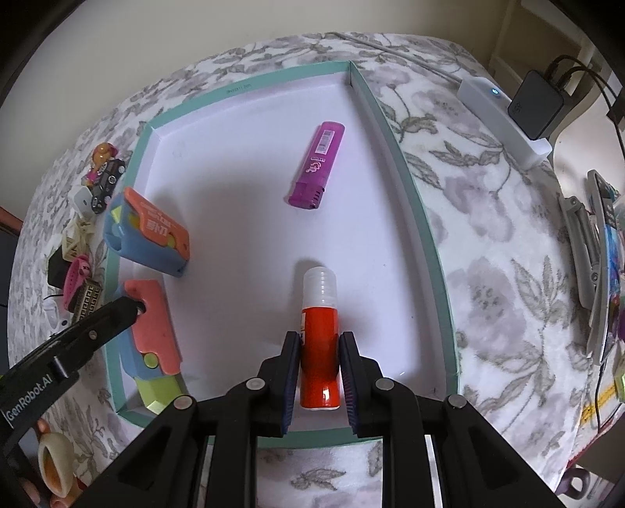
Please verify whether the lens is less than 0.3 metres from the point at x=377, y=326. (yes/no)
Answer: yes
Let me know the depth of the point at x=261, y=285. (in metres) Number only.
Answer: 0.149
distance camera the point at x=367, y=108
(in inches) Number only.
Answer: 6.5
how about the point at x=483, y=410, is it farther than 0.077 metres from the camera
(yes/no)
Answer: yes
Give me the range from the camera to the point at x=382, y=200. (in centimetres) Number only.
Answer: 15.4
